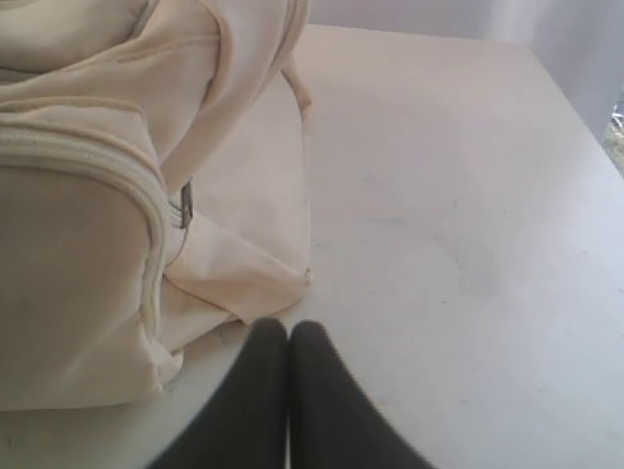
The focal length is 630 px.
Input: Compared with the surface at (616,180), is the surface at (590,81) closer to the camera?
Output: No
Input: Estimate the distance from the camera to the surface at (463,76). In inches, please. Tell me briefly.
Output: The surface at (463,76) is at a depth of 23.4 inches.
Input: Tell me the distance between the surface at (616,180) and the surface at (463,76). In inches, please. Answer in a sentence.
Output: The surface at (616,180) and the surface at (463,76) sit about 6.9 inches from each other.
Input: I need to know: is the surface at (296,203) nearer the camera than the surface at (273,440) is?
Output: No
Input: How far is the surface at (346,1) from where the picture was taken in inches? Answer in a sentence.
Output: In this image, the depth of the surface at (346,1) is roughly 28.4 inches.
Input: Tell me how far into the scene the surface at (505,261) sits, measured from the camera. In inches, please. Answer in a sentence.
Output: The picture puts the surface at (505,261) at a depth of 15.9 inches.
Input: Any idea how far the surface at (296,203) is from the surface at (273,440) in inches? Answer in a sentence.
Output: distance from the surface at (296,203) to the surface at (273,440) is roughly 13.0 inches
